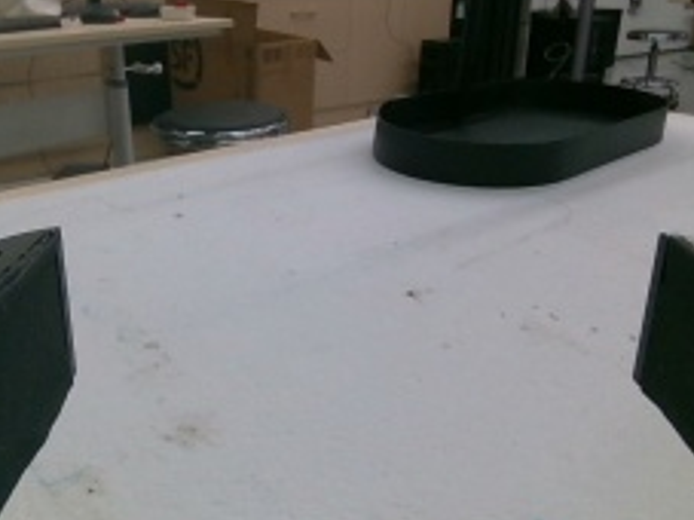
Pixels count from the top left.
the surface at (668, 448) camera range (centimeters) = 21.4
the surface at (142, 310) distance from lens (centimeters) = 27.9
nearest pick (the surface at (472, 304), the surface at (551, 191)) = surface at (472, 304)
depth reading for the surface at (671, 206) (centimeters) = 42.3
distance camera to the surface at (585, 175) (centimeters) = 47.6
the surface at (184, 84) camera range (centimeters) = 238.9
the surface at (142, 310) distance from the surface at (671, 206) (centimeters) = 32.4
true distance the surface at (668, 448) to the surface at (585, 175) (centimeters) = 29.4
